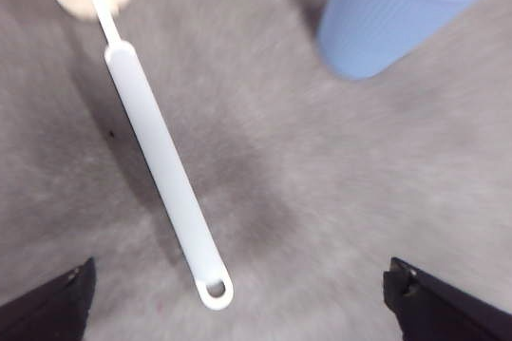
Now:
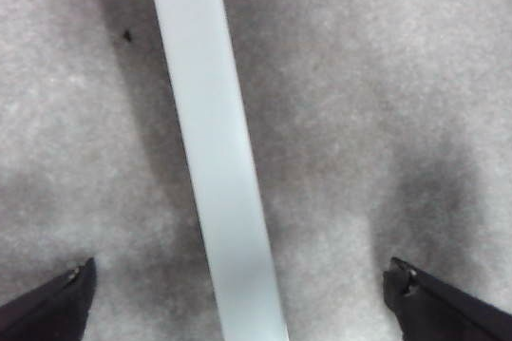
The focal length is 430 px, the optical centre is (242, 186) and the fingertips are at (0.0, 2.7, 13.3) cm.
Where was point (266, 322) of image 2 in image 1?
[211, 257]
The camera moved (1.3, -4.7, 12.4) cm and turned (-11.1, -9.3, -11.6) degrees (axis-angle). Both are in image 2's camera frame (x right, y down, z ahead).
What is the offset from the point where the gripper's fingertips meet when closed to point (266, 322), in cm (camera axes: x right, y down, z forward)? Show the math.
In image 1: (211, 257)
Lens distortion: small
Corrected for the turn = (211, 257) rotated by (11.1, 9.3, 11.6) degrees = (276, 173)
Disparity in y = 173 - 322 = -149 px
Pixels from centre = 173 - 186 = -13 px
Depth = (focal length * move down - pixels from centre * move ahead) / disparity = (430 * (-4.7) - (-13) * 12.4) / (-149) = (-2021 - (-161.2)) / (-149) = -1859.8 / (-149) = 12.5 cm
Right of the camera = (x - centre x) * depth / focal length = (266 - 242) * 12.5 / 430 = 0.7 cm
Down from the camera = (y - centre y) * depth / focal length = (322 - 186) * 12.5 / 430 = 4.0 cm
From the fingertips = (right, down, depth) - fingertips = (0.7, 4.0, 12.5) - (0.0, 2.7, 13.3) = (0.7, 1.3, -0.8) cm
Between the fingers? yes
